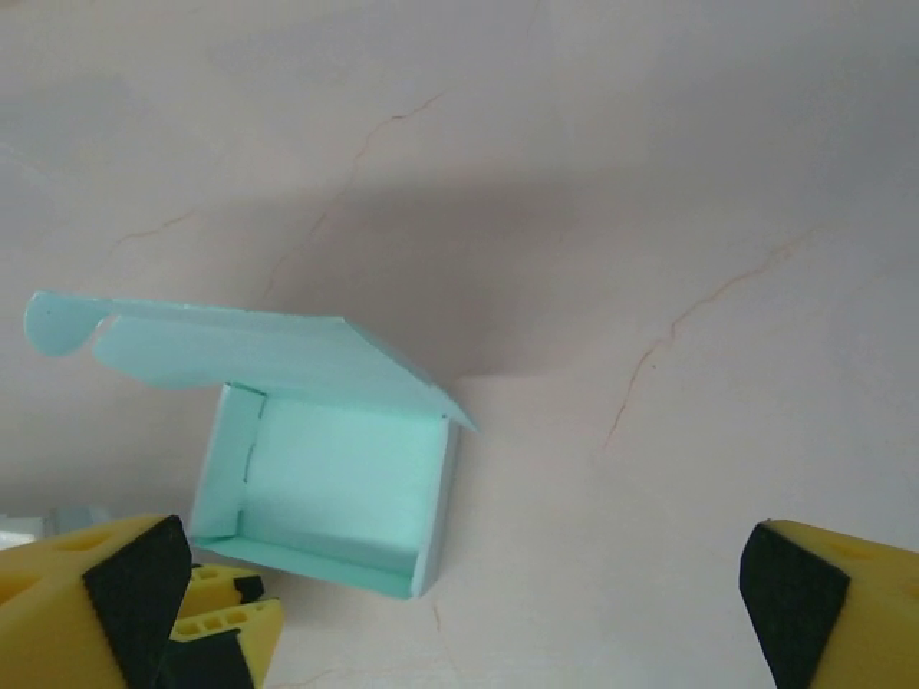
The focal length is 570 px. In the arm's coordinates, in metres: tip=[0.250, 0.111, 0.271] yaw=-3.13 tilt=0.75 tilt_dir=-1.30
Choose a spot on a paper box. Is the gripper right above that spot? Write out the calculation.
Paper box: pixel (326, 474)
Going straight down, the gripper lands at: (562, 507)
Error right in the picture ≈ -0.155 m
Error up in the picture ≈ 0.020 m
Picture right, in the arm's axes = (cos(yaw), sin(yaw)) = (cos(-3.13), sin(-3.13)) = (-1.000, -0.012)
Picture up, in the arm's axes = (-sin(yaw), cos(yaw)) = (0.012, -1.000)
Move = error right · picture right + error up · picture up = -0.155 · (-1.000, -0.012) + 0.020 · (0.012, -1.000) = (0.155, -0.018) m
Goal = tip + move = (0.250, 0.111) + (0.155, -0.018) = (0.405, 0.093) m
Distance to move = √(0.155² + (-0.018)²) = 0.156 m
Lined up (within 0.02 m)? 0.156 ≥ 0.02, so no
